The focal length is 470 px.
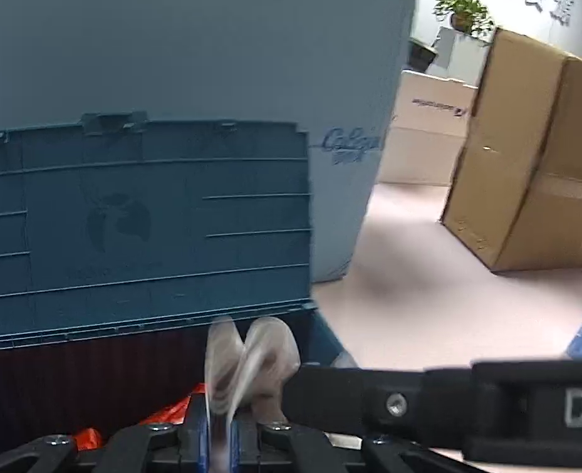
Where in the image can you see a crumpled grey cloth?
(250, 358)

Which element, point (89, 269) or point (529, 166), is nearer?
point (89, 269)

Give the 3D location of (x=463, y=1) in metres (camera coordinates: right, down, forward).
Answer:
(1.187, -1.574, 2.690)

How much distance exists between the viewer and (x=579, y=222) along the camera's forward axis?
0.570 m

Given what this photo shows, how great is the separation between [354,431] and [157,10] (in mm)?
268

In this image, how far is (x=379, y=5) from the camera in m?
0.326

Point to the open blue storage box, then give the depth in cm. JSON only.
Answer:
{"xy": [109, 227], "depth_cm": 21.1}

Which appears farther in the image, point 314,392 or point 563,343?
point 563,343

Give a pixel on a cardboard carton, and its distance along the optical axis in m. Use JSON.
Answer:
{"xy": [554, 158], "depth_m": 0.478}

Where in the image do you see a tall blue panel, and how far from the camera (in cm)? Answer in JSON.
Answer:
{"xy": [97, 51], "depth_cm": 26.4}

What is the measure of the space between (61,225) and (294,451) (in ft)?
0.537

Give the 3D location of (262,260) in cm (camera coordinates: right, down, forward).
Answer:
(-1.5, 1.3, 25.0)

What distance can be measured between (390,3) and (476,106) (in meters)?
0.285

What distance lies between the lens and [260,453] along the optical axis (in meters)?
0.094

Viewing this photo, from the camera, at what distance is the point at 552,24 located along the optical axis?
4.525m

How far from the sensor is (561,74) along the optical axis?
427 mm

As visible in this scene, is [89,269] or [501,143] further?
[501,143]

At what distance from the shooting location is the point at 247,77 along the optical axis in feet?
1.032

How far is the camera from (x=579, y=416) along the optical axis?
0.063 meters

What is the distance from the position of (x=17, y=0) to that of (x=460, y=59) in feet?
10.935

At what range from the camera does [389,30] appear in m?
0.340
